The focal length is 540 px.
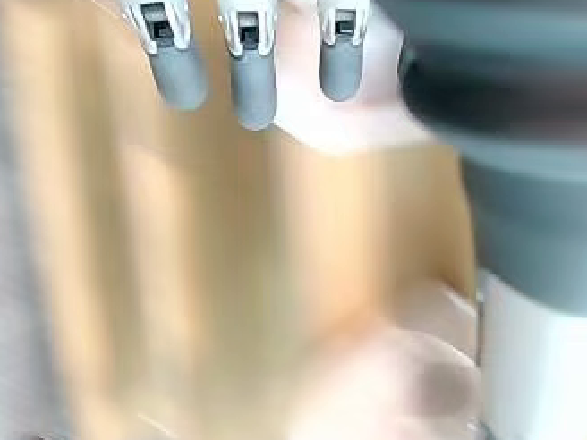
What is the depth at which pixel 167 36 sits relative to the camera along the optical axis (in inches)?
5.37

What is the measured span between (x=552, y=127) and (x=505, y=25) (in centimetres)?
1.7

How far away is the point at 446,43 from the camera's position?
78 millimetres

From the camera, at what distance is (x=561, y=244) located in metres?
0.108

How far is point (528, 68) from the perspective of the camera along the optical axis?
7.5cm

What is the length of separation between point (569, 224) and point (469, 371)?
353 mm

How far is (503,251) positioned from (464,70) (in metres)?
0.053

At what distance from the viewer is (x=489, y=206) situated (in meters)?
0.106

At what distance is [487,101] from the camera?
8.1 centimetres

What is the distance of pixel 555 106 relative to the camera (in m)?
0.075

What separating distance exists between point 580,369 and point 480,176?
0.073m

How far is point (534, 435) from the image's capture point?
6.36 inches

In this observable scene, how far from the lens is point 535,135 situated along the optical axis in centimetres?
7.8

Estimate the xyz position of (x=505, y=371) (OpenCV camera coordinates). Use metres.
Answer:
(0.059, 0.042, 0.152)

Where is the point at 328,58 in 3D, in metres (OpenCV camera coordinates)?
(0.010, -0.046, 0.151)

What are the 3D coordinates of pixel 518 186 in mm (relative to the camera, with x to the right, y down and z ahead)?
(39, -6, 93)
